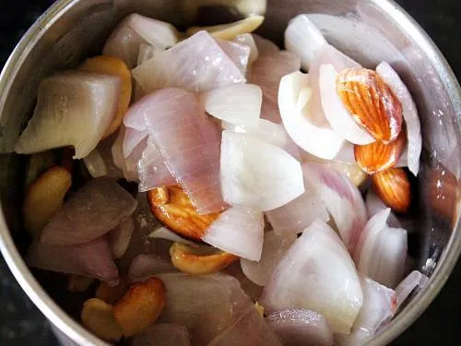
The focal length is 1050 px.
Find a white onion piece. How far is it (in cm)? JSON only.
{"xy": [317, 279], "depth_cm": 27.8}
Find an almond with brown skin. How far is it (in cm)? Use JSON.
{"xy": [371, 102], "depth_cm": 29.1}
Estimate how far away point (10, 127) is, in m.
0.28
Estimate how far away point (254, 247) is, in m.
0.28
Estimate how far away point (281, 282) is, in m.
0.28
